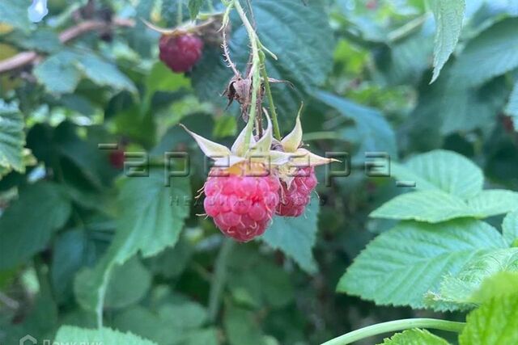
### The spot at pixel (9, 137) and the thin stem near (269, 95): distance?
3.7 inches.

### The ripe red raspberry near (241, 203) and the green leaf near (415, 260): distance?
2.6 inches.

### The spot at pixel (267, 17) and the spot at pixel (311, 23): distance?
0.6 inches.

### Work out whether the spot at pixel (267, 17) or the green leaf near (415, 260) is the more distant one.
The spot at pixel (267, 17).

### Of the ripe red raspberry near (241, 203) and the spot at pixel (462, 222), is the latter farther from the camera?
Yep.

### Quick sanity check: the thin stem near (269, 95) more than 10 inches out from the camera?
Nope.

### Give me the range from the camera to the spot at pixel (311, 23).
11.3 inches.

